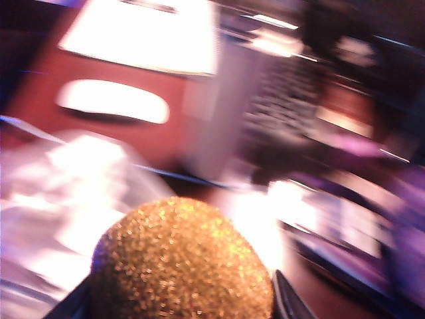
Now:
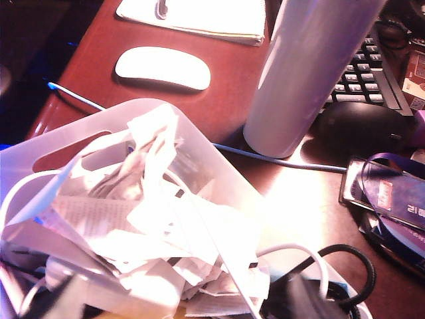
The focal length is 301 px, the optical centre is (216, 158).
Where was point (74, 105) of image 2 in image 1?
[21, 135]
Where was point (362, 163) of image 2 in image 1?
[284, 182]
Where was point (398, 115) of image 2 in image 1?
[309, 140]
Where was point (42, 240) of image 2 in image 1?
out of view
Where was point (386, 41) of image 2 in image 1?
[313, 76]
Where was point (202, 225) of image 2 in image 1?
hidden
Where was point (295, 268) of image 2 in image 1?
hidden
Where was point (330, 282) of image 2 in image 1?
hidden
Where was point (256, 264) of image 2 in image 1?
hidden
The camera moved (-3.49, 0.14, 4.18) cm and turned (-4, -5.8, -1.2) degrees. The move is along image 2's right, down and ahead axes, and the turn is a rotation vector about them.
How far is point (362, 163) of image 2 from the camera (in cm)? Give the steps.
In image 1: (284, 182)
Lens distortion: small
Corrected for the turn = (284, 182) rotated by (4, 5.8, 1.2) degrees = (316, 163)
Disparity in x = 316 - 362 = -46 px
Pixels from centre = 316 - 216 = 100 px
Depth = (focal length * move right - pixels from centre * move ahead) / disparity = (301 * (-3.49) - 100 * 4.18) / (-46) = (-1050.49 - 418) / (-46) = -1468.49 / (-46) = 31.9 cm
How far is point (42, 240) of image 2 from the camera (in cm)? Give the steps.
In image 1: out of view, so can't triangulate
Estimated depth ~ 17.5 cm
